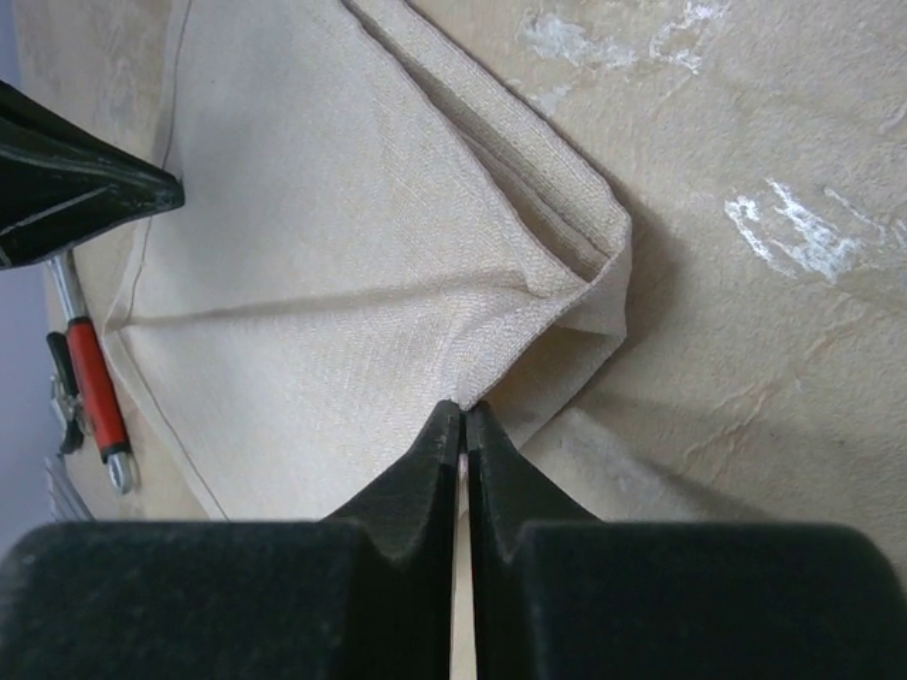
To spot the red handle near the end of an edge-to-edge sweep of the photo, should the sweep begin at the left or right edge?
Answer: right
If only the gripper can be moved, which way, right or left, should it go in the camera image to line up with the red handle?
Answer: left
